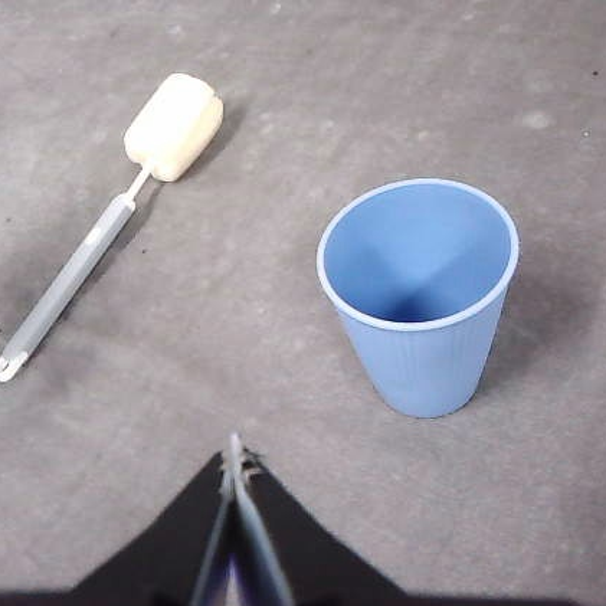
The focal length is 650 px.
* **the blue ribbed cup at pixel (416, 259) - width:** 7.8 cm.
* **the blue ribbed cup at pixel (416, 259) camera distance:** 32.5 cm.
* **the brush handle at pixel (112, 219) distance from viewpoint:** 49.6 cm.
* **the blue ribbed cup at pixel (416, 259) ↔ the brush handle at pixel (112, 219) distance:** 25.6 cm.
